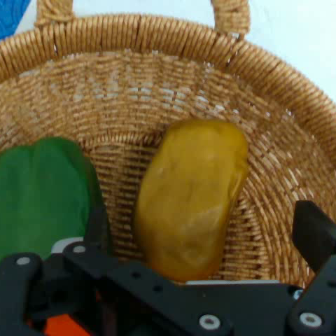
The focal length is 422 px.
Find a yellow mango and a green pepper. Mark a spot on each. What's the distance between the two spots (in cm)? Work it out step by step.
Yellow mango: at (192, 200), depth ≈ 21.6 cm
Green pepper: at (31, 203), depth ≈ 21.0 cm
Difference in the image plane ≈ 8.1 cm
Depth difference = 21.6 - 21.0 = 0.6 cm
Straight-line distance = √(difference in the image plane² + depth difference²) = √(8.1² + 0.6²) = 8.1 cm
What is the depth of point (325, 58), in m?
0.311
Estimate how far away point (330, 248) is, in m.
0.147
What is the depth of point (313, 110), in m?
0.213
